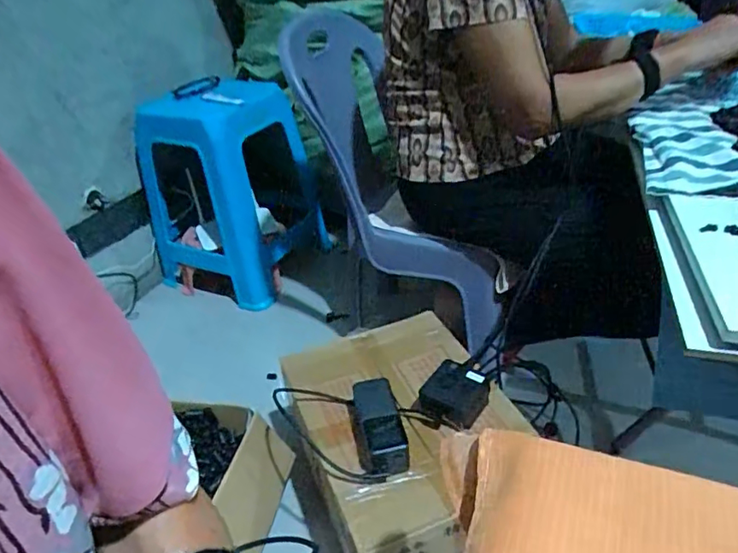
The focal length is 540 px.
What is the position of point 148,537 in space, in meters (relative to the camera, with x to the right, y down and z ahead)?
(-0.120, 0.141, 0.294)

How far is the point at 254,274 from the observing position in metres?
1.281

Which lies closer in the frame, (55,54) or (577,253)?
(577,253)

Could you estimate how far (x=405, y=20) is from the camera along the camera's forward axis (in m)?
0.730

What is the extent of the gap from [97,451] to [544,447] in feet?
0.857

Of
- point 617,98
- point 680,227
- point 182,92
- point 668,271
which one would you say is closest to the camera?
point 680,227

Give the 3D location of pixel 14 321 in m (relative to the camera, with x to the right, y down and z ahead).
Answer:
(-0.140, 0.018, 0.215)

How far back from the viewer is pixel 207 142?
3.892 ft

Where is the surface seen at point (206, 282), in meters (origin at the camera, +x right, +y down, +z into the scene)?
(-0.419, 0.014, 1.395)

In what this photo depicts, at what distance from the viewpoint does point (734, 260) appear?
482mm

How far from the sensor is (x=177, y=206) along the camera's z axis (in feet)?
4.392

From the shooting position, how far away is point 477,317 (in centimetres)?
100.0

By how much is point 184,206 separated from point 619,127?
97.8cm

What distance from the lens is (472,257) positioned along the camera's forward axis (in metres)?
0.921

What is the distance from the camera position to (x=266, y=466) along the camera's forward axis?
0.791 metres

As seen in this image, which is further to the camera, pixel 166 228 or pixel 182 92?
pixel 166 228

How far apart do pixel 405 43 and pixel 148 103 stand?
0.713 metres

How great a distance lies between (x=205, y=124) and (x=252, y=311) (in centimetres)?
46.9

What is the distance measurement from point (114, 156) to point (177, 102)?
9.35 inches

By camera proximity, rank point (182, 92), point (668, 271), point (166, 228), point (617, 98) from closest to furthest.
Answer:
point (668, 271), point (617, 98), point (182, 92), point (166, 228)

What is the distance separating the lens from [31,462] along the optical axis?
0.712 ft

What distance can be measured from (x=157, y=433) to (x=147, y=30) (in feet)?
3.731
